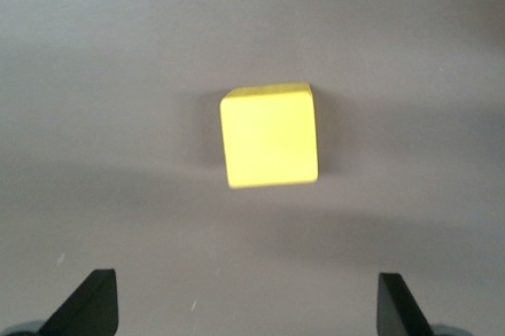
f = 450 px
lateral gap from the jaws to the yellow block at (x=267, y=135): 5mm right
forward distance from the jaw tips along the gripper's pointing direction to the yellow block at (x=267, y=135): 79mm
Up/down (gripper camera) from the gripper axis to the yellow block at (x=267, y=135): up
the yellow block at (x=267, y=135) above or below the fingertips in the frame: above
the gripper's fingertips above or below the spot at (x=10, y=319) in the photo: above
